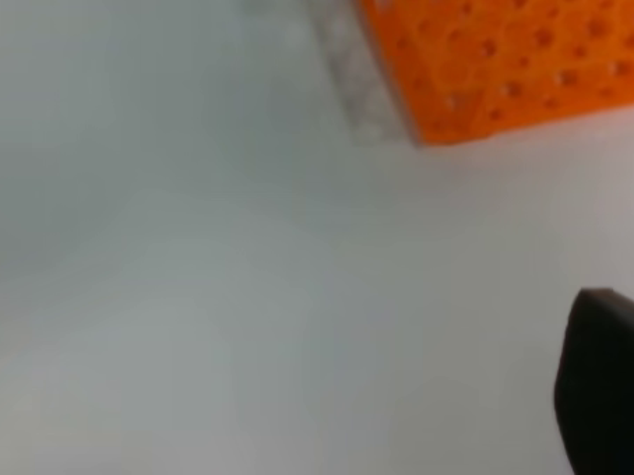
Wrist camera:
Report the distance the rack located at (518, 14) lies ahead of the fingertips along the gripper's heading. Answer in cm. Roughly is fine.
Around 37 centimeters to go.
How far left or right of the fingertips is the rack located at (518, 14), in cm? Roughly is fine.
Should be 17 centimeters to the right.
